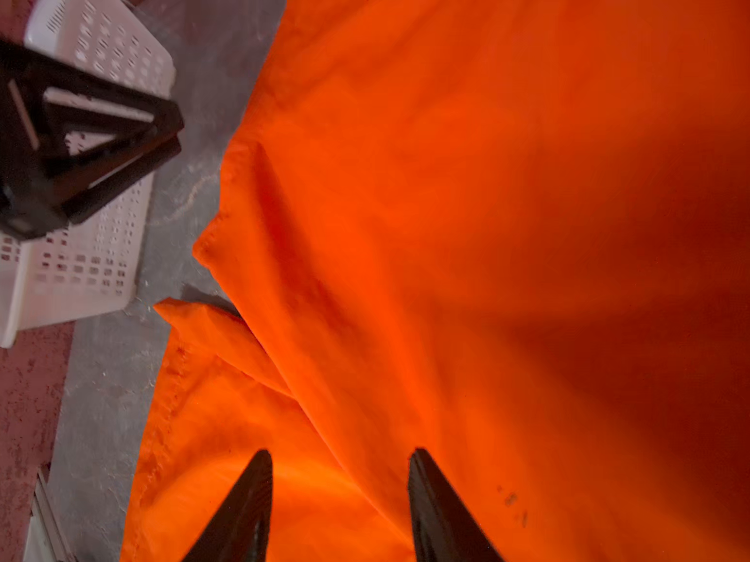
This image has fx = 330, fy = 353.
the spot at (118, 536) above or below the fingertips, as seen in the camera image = below
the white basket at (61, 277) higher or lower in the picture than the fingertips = higher
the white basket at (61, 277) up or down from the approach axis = down
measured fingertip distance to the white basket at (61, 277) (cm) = 34.0
